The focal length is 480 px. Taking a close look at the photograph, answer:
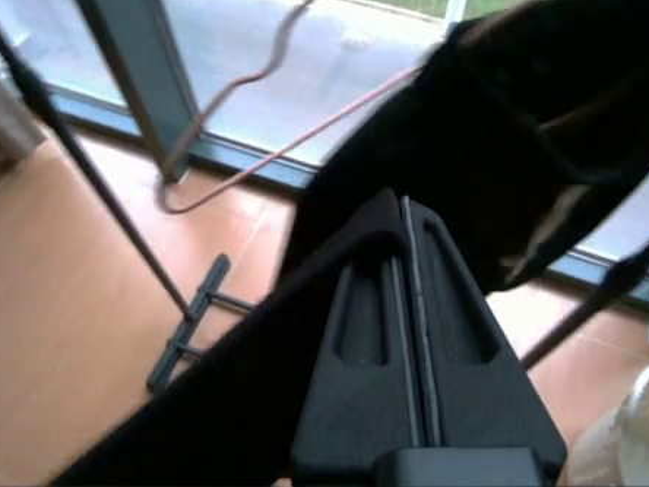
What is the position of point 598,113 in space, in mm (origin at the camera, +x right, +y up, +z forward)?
(194, 92, 319)

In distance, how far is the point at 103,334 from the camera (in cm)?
120.8

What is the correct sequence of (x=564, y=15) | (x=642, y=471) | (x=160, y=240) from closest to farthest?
(x=564, y=15) → (x=642, y=471) → (x=160, y=240)

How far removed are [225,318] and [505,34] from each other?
3.452 feet

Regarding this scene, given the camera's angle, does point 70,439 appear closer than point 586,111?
No

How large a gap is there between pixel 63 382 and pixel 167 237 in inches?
16.60

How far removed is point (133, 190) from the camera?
138.7 cm

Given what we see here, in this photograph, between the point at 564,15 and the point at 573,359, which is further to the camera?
the point at 573,359

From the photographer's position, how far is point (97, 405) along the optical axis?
1.131m

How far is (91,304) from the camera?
1.241m

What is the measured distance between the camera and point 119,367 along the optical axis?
3.838ft

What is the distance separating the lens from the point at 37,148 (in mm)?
1473

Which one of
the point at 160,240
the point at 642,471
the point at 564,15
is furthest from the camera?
the point at 160,240

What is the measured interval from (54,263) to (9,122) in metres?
0.452

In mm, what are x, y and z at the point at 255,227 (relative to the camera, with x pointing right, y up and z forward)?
(-188, 45, 1327)

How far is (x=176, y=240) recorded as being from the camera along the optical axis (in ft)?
4.310

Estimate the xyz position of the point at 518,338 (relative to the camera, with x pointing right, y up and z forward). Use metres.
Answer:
(0.482, -0.236, 1.143)

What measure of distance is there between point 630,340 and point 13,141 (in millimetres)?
1772

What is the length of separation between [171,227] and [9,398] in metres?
0.540

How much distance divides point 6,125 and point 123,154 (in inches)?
12.35

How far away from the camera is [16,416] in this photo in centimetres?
112.8

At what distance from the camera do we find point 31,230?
1337mm
